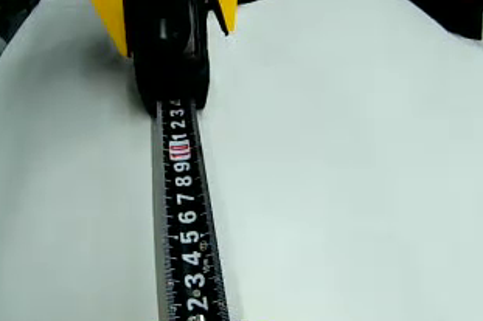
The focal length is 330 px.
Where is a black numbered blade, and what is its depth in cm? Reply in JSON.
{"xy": [194, 283], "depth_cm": 12.6}
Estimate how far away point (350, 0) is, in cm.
32.0
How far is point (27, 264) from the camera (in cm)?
14.4
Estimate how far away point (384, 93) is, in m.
0.22
